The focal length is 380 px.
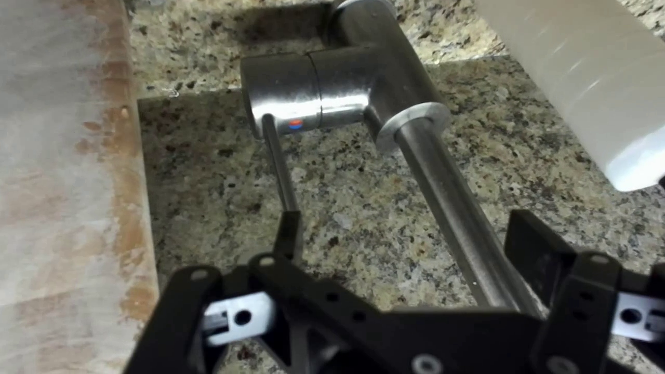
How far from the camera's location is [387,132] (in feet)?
0.736

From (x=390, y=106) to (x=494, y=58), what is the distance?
0.196 metres

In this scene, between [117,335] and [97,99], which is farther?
[97,99]

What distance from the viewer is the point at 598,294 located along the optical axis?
9.4 centimetres

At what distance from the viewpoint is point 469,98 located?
324 millimetres

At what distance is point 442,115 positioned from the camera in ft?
0.737

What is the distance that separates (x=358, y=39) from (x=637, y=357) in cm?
25.4

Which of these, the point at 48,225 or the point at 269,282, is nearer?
the point at 269,282

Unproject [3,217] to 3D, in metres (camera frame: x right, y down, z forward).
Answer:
(-0.127, 0.012, 0.146)

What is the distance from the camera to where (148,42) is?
0.243 meters

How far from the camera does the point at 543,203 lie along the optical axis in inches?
10.84

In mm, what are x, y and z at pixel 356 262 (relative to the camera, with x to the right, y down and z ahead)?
(13, 46, 235)

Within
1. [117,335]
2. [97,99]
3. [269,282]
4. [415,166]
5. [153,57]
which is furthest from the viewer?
[153,57]

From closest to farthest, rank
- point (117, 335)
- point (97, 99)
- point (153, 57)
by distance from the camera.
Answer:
point (117, 335) < point (97, 99) < point (153, 57)

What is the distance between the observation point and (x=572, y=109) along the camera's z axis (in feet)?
0.742

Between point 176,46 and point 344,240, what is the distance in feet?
0.552

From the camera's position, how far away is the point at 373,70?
225 mm

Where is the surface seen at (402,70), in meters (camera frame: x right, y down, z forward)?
(0.040, -0.069, 0.225)

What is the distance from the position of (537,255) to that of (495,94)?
23.1 centimetres

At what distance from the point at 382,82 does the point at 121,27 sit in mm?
138

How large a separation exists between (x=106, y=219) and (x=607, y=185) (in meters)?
0.331

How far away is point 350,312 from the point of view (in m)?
0.086
